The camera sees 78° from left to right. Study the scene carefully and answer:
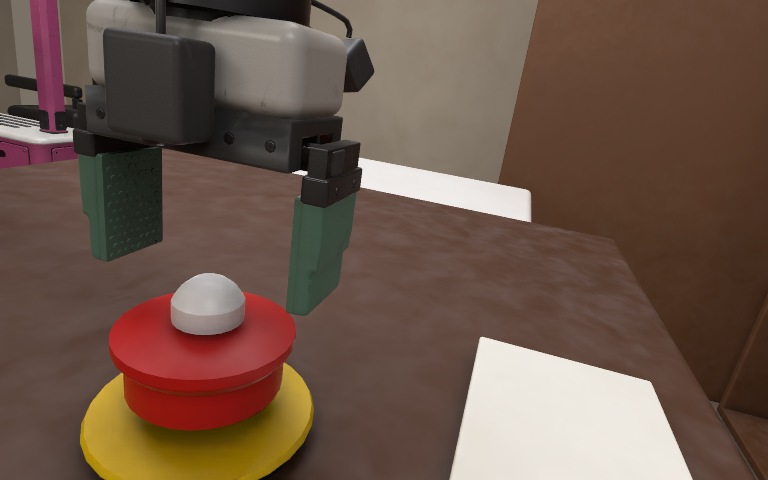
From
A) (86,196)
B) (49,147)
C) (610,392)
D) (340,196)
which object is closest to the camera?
(340,196)

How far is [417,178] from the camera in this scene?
1102 mm

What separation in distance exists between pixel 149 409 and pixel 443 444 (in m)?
0.152

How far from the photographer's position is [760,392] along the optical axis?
1.579m

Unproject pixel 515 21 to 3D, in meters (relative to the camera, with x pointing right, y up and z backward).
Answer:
(0.741, 1.231, -2.671)

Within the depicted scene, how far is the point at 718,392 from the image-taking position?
1.693 m

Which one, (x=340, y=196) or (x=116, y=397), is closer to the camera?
(x=340, y=196)

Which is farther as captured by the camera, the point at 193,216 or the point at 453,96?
the point at 453,96

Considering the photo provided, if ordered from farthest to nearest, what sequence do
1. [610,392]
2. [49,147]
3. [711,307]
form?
[711,307], [49,147], [610,392]

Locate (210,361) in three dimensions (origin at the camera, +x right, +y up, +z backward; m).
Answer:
(-0.076, -0.053, -0.206)

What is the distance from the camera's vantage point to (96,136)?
0.688ft

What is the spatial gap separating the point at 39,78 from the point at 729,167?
192.1 cm

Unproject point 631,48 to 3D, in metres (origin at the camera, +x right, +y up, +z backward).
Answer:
(0.776, 0.600, -1.486)

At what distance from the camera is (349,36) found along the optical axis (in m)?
0.279

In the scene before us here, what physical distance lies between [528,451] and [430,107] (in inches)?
112.20

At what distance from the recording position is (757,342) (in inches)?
60.64

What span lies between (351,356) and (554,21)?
1.539 m

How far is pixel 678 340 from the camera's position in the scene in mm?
1684

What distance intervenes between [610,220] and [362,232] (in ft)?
4.331

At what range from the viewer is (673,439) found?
27.2cm

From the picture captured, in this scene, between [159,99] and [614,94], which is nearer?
[159,99]

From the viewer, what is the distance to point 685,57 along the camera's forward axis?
145.3 centimetres

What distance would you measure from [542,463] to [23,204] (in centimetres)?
57.9
